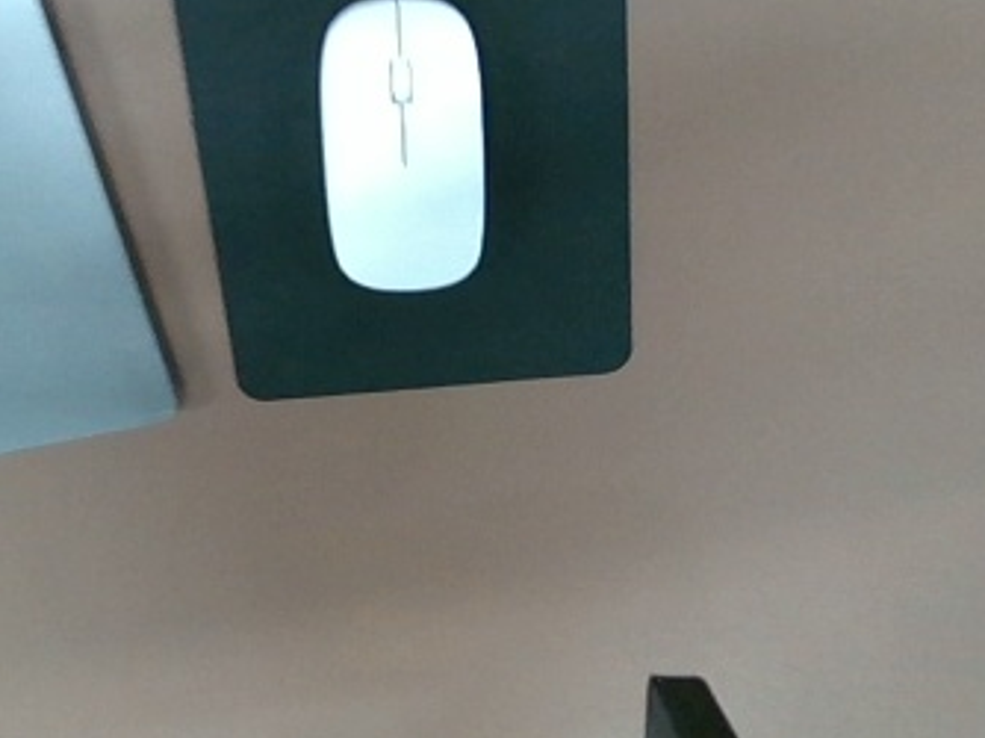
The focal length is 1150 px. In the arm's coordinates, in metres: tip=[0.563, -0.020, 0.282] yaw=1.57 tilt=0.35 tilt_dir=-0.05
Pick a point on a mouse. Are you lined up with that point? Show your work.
Mouse: pixel (405, 125)
Where the gripper would land: (364, 117)
Gap right in the picture ≈ 0.015 m
Gap up in the picture ≈ -0.003 m
Picture right, in the arm's axes = (cos(yaw), sin(yaw)) = (cos(1.57), sin(1.57)) = (0.001, 1.000)
Picture up, in the arm's axes = (-sin(yaw), cos(yaw)) = (-1.000, 0.001)
Move = gap right * picture right + gap up * picture up = 0.015 * (0.001, 1.000) + (-0.003) * (-1.000, 0.001) = (0.003, 0.015) m
New position = tip + move = (0.563, -0.020) + (0.003, 0.015) = (0.566, -0.005) m
Distance to move = sqrt(0.003^2 + 0.015^2) = 0.015 m
Lined up (within 0.02 m)? 0.015 < 0.02, so yes
